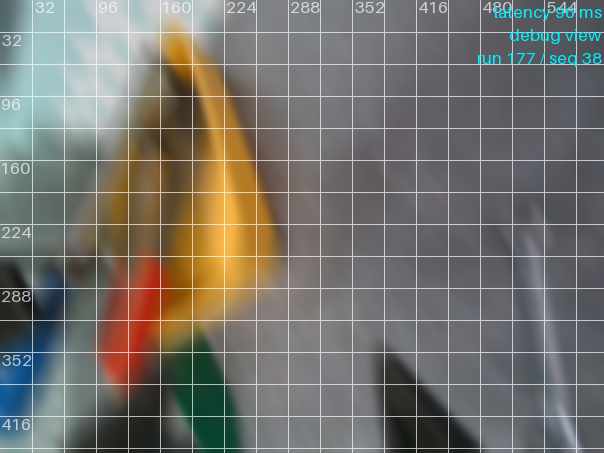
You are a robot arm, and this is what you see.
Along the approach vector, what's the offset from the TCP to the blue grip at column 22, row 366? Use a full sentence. Projected onto the approach axis, the distance from the fingertips to the blue grip at column 22, row 366 comes to 7.7 centimetres.
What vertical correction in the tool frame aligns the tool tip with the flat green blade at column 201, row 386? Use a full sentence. In tool coordinates, the vertical delta from the gripper's pointing axis to the flat green blade at column 201, row 386 is 17.6 centimetres down.
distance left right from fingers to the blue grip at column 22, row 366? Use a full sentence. In the left-right direction, the blue grip at column 22, row 366 is displaced from the claw by 19.7 centimetres to the left.
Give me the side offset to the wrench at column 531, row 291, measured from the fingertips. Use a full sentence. I need to move sideways to line up with the wrench at column 531, row 291, and the move is 14.3 centimetres to the right.
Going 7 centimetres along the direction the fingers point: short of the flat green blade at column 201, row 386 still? Yes.
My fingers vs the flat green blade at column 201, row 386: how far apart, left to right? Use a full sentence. The TCP must translate sideways to align with the flat green blade at column 201, row 386, by 7.3 centimetres to the left.
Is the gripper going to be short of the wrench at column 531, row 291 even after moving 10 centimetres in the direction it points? No.
